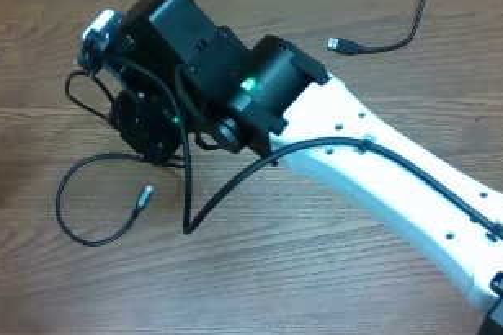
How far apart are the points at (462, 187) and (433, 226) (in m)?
0.03
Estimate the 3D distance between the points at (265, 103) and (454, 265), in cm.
16.1
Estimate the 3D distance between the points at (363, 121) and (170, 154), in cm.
23.2
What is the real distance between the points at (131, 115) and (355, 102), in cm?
23.0
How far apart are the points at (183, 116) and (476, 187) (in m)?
0.26
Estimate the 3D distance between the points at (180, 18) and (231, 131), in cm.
9.5
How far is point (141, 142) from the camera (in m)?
0.66
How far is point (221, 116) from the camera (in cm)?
52.8
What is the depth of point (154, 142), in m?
0.67
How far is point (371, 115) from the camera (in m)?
0.50
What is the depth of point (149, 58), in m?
0.59
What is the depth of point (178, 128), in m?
0.65
